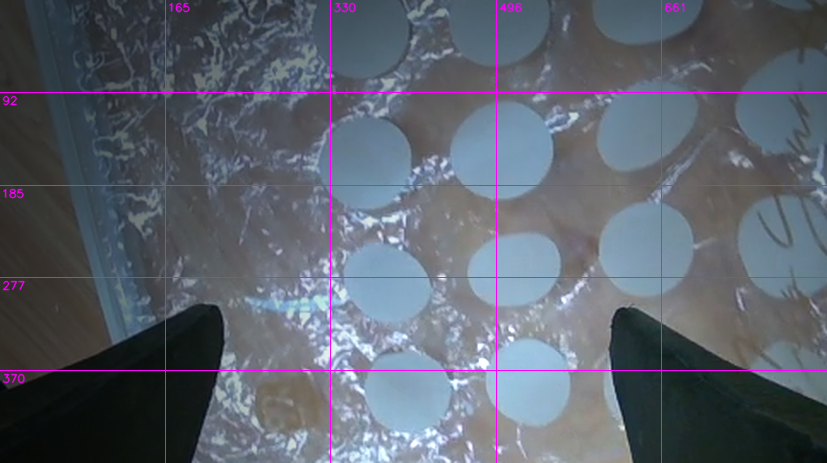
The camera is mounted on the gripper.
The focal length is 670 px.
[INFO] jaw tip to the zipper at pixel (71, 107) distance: 5.8 in.
